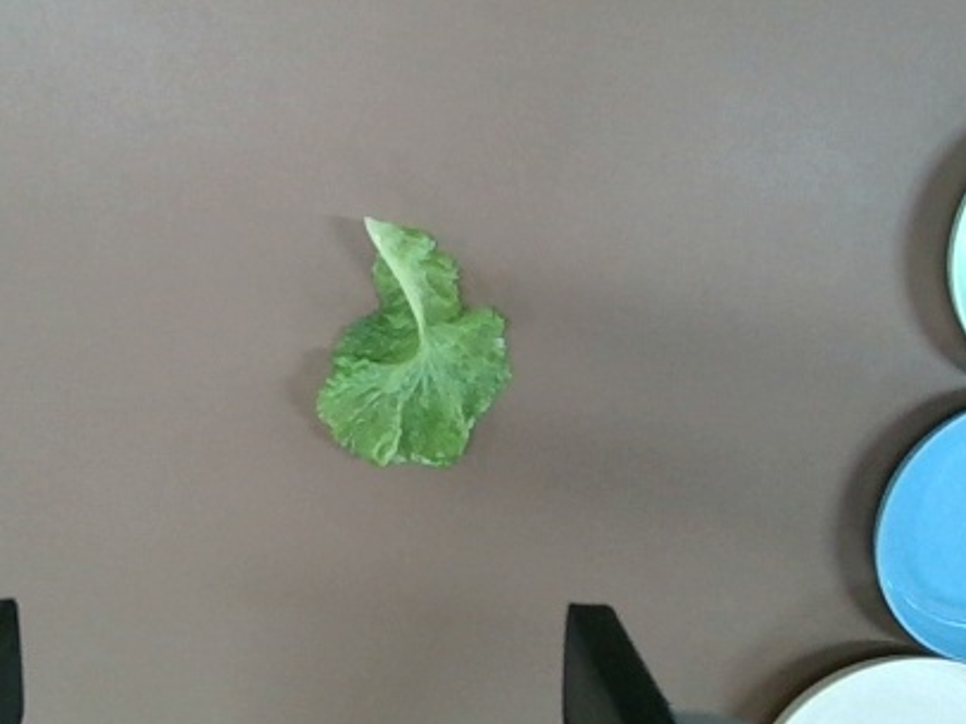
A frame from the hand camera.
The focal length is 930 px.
State the lateral offset of the lettuce with respect to the gripper tips. Roughly is fine. Spell it out.
Five centimetres right.
Quick check: fingertips to the lettuce, along the approach axis, how far? Roughly is fine. Spell it out.
Forty-three centimetres.
